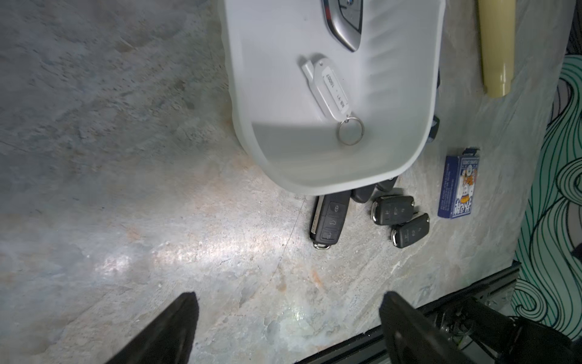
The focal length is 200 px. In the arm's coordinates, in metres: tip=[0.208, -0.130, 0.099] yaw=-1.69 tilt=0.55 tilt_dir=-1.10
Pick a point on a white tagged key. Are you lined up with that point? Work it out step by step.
White tagged key: pixel (331, 91)
Spot straight below the gripper: (239, 230)
Offset right in the image ≈ 0.083 m
Offset up in the image ≈ 0.111 m
Image right, in the arm's axes = (cos(yaw), sin(yaw)) = (cos(-1.69), sin(-1.69)) = (-0.119, -0.993)
Image up, in the arm's axes = (-sin(yaw), cos(yaw)) = (0.993, -0.119)
Move = offset right * image right + offset up * image up = 0.083 * (-0.119, -0.993) + 0.111 * (0.993, -0.119) = (0.100, -0.096) m
Target = tip + move = (0.208, -0.130) + (0.100, -0.096) = (0.308, -0.226) m
Length of the move = sqrt(0.100^2 + (-0.096)^2) = 0.139 m
Lined up (within 0.02 m)? 0.139 >= 0.02, so no
